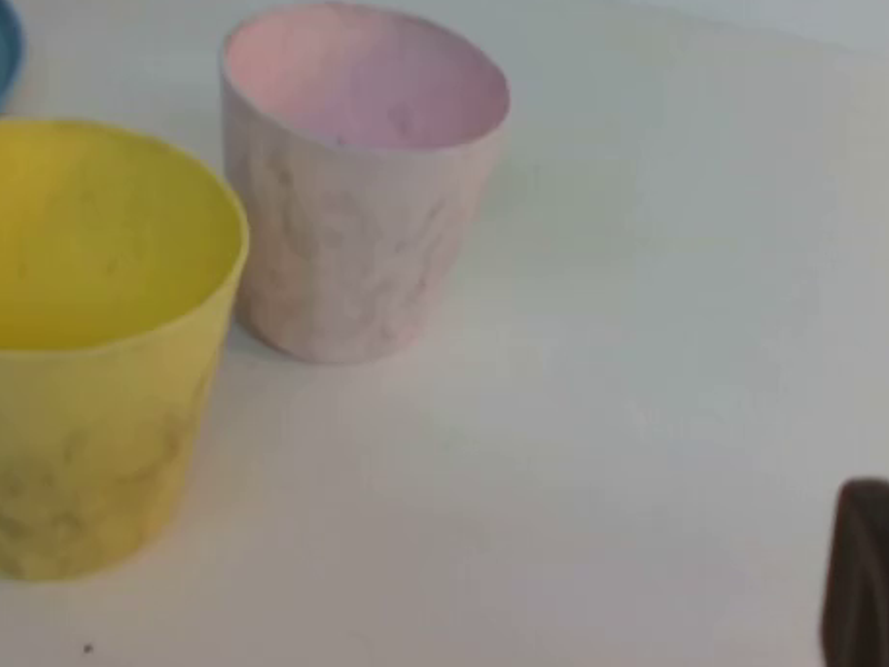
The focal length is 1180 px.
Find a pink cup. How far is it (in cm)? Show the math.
Pixel: (366, 113)
Edges: (365, 8), (365, 358)
Apparent span = 358 - 8 = 350 px
True span ≈ 10.3 cm
Distance = focal length * true span / apparent span = 1180 * 10.3 / 350 = 34.7 cm
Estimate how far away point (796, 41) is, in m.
0.609
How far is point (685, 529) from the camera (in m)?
0.329
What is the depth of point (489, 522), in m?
0.315
